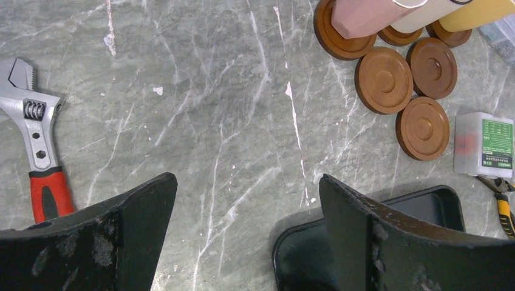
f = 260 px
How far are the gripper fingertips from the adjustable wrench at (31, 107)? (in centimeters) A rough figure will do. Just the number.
27
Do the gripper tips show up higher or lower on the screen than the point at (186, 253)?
higher
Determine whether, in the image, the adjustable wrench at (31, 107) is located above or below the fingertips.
above
